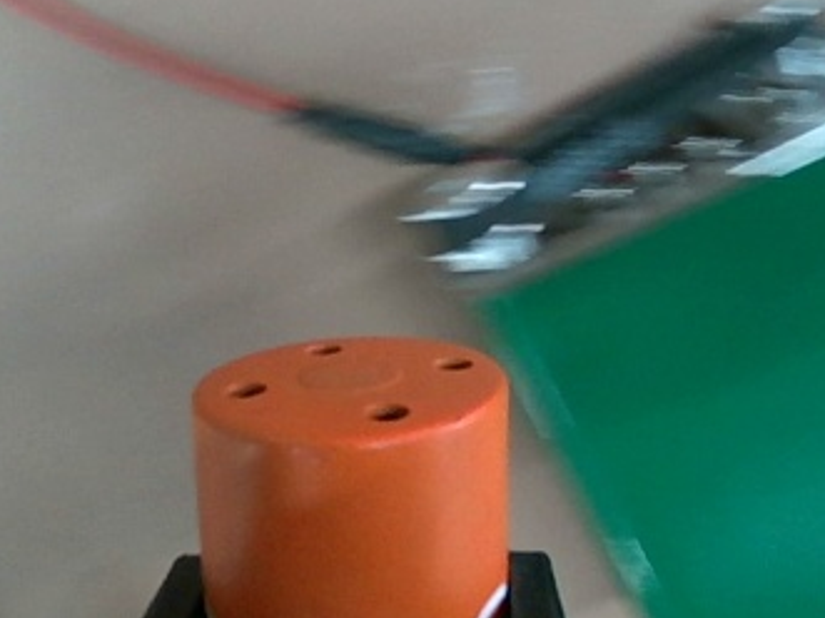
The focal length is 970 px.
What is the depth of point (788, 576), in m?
0.289
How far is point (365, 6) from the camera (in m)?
0.291
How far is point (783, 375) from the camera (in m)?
0.265
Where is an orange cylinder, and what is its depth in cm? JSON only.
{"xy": [352, 452], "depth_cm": 11.8}
